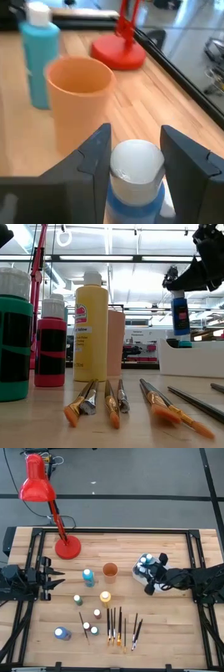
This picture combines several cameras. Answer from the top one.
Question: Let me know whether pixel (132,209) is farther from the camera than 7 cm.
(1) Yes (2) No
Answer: 1

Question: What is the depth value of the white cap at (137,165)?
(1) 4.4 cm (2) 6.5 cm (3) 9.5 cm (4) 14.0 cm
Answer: 3

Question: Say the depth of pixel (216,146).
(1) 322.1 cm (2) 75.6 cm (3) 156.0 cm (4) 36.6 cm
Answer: 4

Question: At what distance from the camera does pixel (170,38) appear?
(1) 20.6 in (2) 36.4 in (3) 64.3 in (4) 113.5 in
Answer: 4

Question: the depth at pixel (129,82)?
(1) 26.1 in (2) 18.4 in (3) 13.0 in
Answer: 2

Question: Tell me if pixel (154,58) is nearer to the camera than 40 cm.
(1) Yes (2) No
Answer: 2

